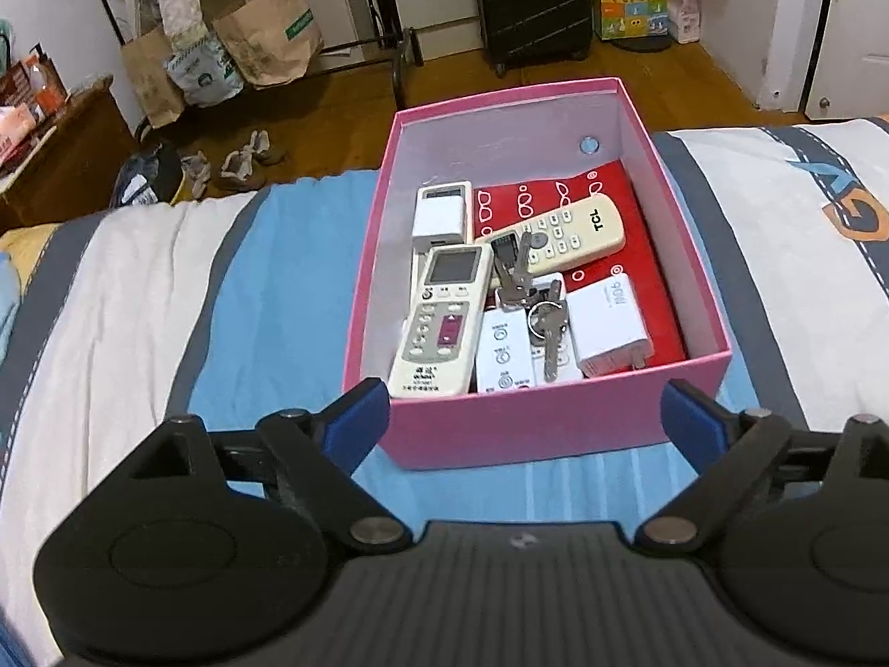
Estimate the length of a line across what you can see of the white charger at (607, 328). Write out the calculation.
Physical size ≈ 4.8 cm
Opposite edges: (572, 341), (642, 316)
Size in pixels = √((642 − 572)² + (341 − 316)²) = 74 px
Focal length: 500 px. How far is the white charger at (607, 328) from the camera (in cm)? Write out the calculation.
Distance from the camera = focal length × physical size / size in pixels = 500 × 4.8 / 74 = 32.4 cm
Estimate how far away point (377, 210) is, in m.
0.35
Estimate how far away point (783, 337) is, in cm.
34.3
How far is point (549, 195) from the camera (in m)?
0.46
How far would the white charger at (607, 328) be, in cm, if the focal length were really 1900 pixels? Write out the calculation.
Distance from the camera = focal length × physical size / size in pixels = 1900 × 4.8 / 74 = 123.2 cm
